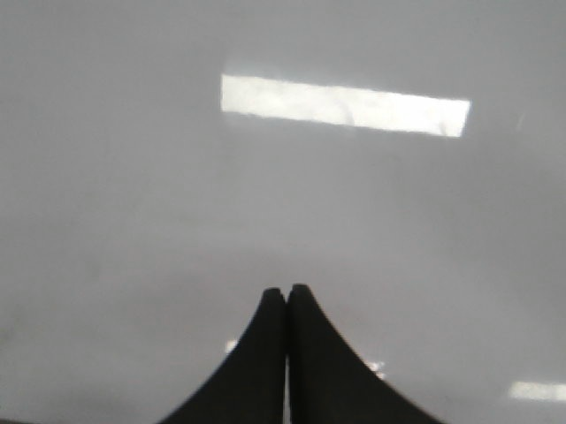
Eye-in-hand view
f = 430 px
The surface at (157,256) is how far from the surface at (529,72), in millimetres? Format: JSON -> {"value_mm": 199}
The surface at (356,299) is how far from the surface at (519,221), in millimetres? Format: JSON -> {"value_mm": 82}
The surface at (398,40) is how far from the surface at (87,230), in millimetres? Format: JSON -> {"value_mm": 176}
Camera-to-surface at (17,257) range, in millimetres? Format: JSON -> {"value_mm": 197}
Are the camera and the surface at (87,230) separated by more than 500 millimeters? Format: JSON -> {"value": false}
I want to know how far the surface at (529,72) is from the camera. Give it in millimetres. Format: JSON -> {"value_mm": 215}
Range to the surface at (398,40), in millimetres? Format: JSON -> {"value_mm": 220}
